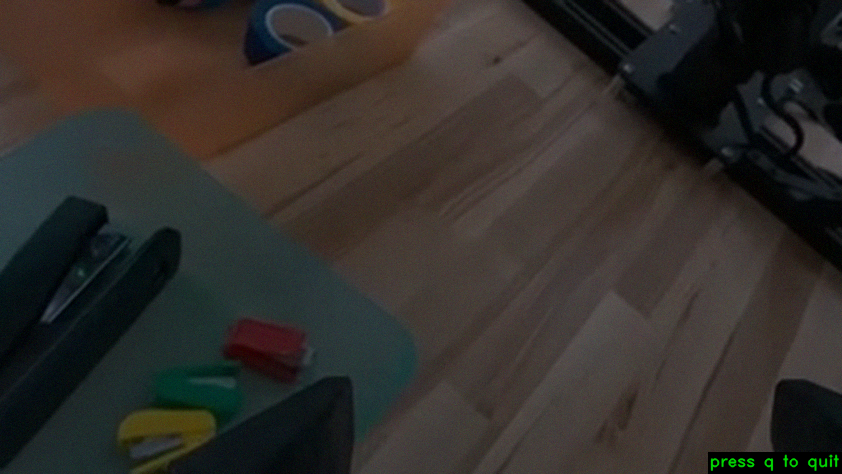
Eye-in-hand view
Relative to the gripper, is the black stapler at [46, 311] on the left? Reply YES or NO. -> YES
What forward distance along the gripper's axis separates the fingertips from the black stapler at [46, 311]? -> ~7.6 inches
